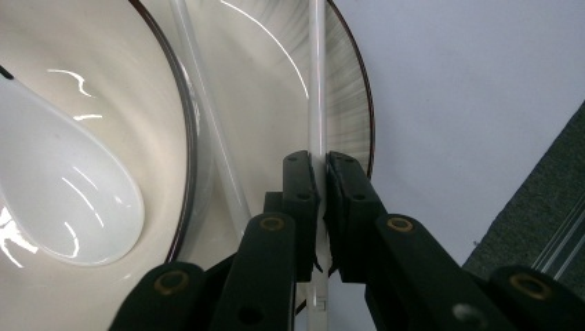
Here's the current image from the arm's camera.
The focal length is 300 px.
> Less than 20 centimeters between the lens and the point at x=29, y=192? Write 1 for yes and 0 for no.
1
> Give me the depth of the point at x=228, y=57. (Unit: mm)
Approximately 135 millimeters.
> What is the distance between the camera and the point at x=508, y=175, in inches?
Approximately 5.9 inches.
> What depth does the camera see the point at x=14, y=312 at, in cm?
Approximately 11.0 centimeters.
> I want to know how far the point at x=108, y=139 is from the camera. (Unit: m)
Approximately 0.121 meters.
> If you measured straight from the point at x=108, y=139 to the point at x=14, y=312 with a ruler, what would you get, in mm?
Approximately 71 millimeters.
